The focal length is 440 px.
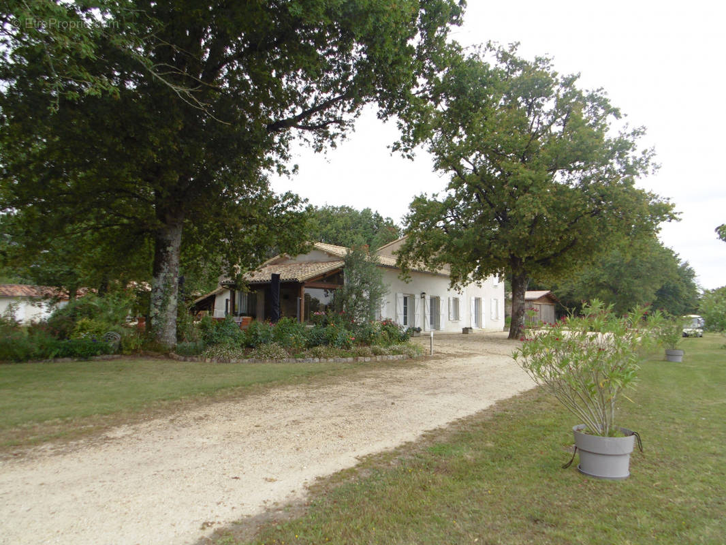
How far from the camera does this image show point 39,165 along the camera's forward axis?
10242 mm

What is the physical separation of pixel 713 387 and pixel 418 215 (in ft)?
43.3

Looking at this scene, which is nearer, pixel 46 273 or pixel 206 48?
pixel 206 48

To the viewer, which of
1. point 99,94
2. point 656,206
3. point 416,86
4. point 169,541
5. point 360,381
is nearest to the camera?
point 169,541

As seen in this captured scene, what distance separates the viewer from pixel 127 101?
28.9 ft

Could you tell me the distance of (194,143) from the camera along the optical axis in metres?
9.77

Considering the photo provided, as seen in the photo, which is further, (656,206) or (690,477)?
(656,206)

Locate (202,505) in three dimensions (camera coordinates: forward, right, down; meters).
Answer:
(3.13, -1.15, 1.67)

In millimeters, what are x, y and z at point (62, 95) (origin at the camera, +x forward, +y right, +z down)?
(8461, -5790, -3411)

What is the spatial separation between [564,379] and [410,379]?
206 inches

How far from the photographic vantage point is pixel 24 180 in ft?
33.7

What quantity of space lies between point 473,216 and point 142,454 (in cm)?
1741

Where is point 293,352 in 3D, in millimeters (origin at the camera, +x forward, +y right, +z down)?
(11375, -1794, 2076)

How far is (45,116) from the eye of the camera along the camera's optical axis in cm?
842

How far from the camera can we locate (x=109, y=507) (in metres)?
3.08

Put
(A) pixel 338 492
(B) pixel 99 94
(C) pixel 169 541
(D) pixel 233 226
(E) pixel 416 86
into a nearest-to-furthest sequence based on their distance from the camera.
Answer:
1. (C) pixel 169 541
2. (A) pixel 338 492
3. (B) pixel 99 94
4. (E) pixel 416 86
5. (D) pixel 233 226

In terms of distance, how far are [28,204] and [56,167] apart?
1753 millimetres

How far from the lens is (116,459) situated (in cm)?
411

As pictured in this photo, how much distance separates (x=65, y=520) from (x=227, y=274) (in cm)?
1317

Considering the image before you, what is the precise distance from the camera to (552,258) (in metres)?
19.4

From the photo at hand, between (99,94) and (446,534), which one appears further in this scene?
(99,94)

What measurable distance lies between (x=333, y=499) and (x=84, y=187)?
1081cm

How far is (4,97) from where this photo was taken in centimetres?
829
